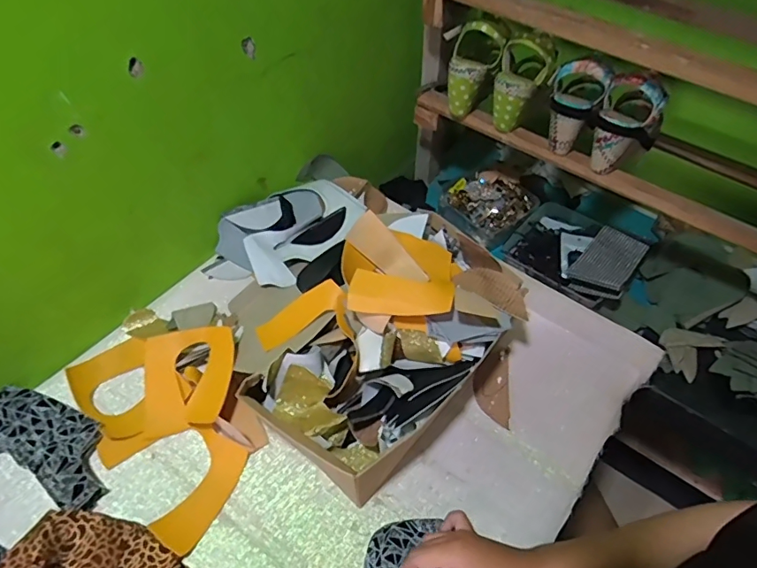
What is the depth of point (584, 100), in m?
0.707
